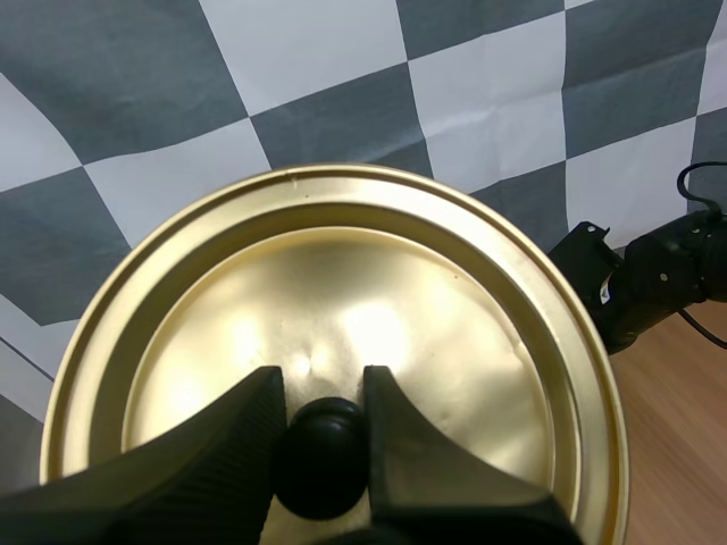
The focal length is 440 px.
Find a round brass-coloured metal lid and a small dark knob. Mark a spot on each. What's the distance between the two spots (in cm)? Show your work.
Round brass-coloured metal lid: at (324, 271), depth ≈ 15.7 cm
Small dark knob: at (322, 453), depth ≈ 11.3 cm
Difference in the image plane ≈ 4.7 cm
Depth difference = 15.7 − 11.3 = 4.4 cm
Straight-line distance = √(difference in the image plane² + depth difference²) = √(4.7² + 4.4²) = 6.4 cm
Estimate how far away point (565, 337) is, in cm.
14.3
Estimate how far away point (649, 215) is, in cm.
57.1
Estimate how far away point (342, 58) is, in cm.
41.0
